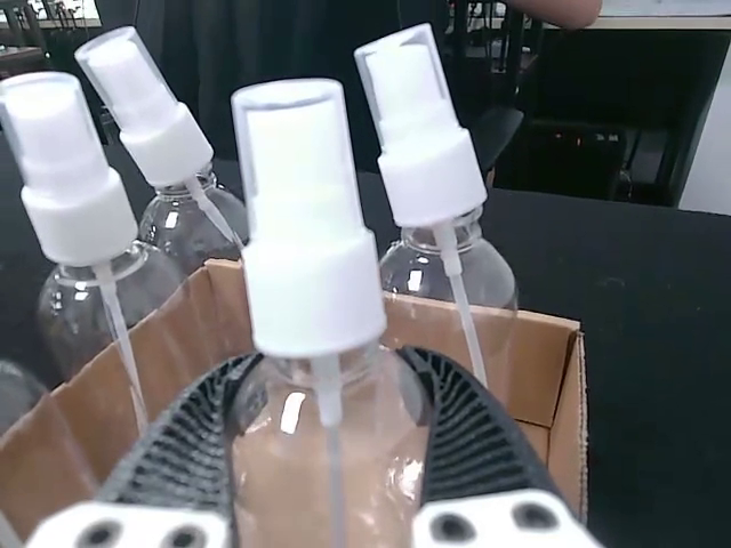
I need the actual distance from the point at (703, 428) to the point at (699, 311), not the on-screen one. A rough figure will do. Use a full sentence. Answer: Measured in 3D, the distance from the point at (703, 428) to the point at (699, 311) is 7cm.
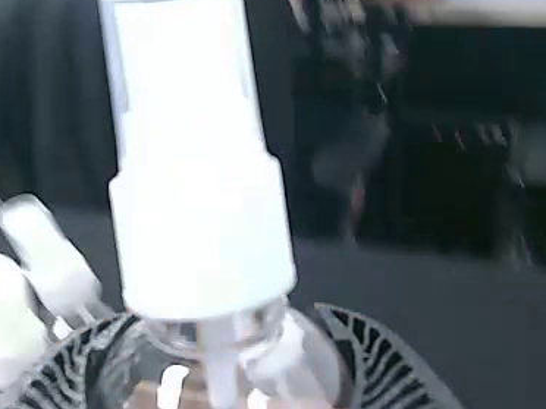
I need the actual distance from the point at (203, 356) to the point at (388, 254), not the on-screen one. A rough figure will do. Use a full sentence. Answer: Measured in 3D, the distance from the point at (203, 356) to the point at (388, 254) is 35cm.
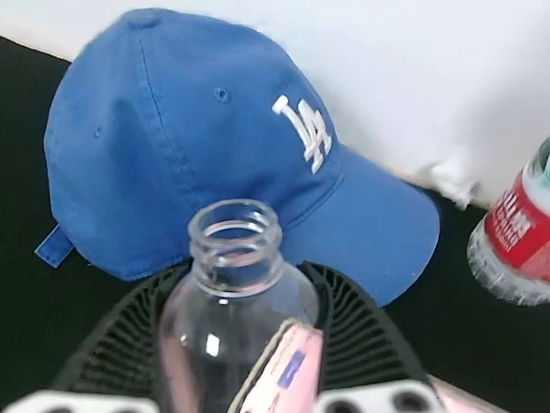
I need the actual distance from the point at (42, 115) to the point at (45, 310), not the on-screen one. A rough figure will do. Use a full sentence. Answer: Measured in 3D, the distance from the point at (42, 115) to the point at (45, 310) is 17cm.
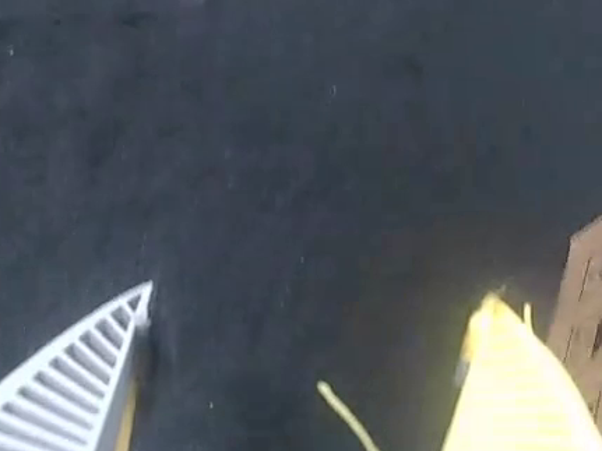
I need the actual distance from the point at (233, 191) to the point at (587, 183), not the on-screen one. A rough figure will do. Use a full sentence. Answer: Measured in 3D, the distance from the point at (233, 191) to the point at (587, 183) is 15cm.
